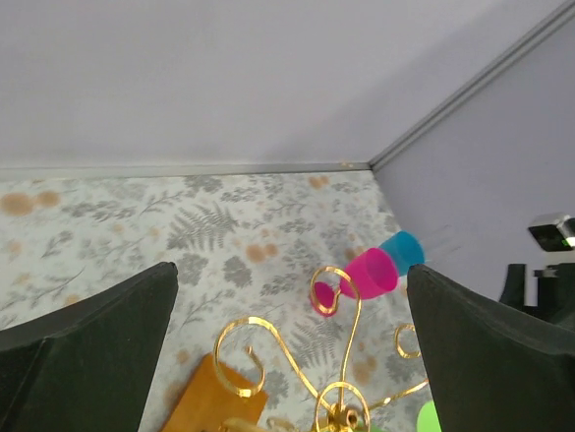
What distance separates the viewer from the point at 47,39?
423 millimetres

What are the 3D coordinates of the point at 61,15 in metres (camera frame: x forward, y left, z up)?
(0.405, 0.235, 0.209)

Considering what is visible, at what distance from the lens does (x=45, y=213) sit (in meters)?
0.57

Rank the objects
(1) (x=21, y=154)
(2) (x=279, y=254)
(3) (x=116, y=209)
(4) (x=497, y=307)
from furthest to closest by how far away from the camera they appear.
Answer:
(2) (x=279, y=254) → (3) (x=116, y=209) → (1) (x=21, y=154) → (4) (x=497, y=307)

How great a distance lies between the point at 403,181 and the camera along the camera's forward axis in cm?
112.4

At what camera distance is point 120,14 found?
0.43 metres

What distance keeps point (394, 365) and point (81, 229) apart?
0.66 meters

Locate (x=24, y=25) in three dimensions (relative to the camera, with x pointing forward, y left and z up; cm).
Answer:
(40.0, 27.0, 19.5)

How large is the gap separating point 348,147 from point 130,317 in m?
0.95

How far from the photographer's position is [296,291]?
0.76 meters

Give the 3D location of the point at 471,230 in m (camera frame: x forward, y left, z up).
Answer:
(0.990, -0.485, -0.039)

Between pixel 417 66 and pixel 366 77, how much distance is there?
0.410 ft

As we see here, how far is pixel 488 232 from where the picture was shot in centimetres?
95.8

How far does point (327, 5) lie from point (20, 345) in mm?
570

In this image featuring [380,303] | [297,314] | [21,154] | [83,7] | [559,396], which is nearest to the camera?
[559,396]

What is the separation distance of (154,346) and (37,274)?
0.50 m

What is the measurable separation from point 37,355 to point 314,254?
0.78 m

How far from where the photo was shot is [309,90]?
0.70 m

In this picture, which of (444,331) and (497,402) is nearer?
(497,402)

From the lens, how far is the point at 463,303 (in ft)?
0.33

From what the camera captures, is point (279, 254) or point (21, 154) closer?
point (21, 154)

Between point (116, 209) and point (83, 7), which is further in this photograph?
point (116, 209)

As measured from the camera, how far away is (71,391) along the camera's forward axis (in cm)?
8.3
